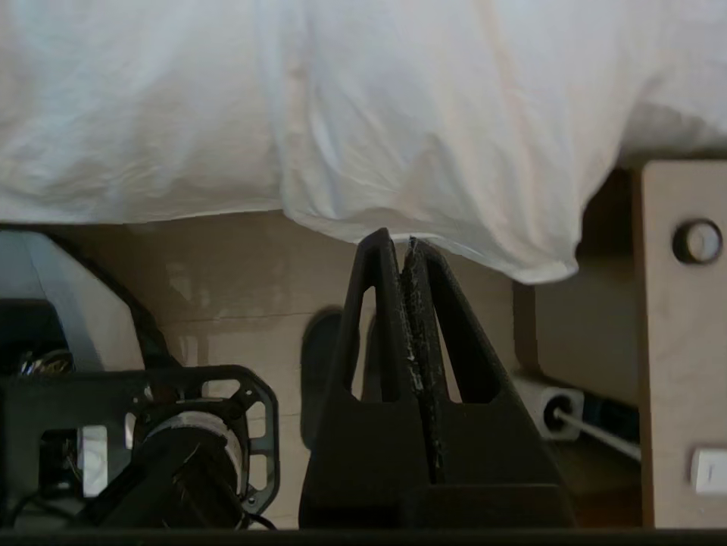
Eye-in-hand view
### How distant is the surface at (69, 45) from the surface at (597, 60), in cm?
42.9

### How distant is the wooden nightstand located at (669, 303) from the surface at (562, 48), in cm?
37.0

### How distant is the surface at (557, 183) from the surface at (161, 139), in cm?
36.2

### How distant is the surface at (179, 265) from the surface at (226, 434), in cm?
60.8

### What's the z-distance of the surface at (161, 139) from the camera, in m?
0.422

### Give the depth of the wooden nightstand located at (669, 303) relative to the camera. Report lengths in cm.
60.7

